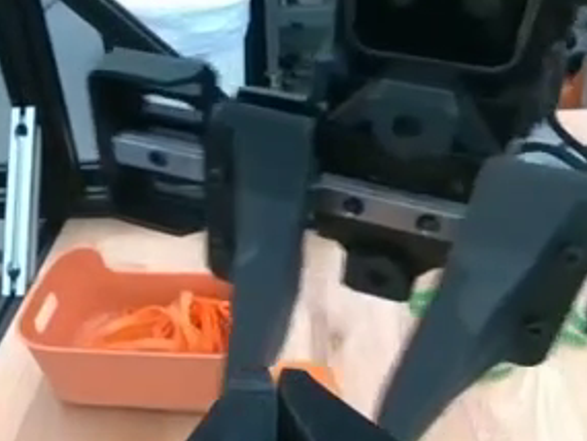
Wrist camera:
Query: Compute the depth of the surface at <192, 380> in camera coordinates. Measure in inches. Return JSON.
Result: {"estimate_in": 14.4}
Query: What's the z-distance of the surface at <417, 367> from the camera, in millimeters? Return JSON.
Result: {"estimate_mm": 138}
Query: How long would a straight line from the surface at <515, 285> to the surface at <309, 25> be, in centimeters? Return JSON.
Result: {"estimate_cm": 260.7}
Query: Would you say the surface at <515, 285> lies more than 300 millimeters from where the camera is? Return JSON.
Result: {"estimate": false}
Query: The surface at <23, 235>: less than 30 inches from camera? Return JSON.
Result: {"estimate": true}
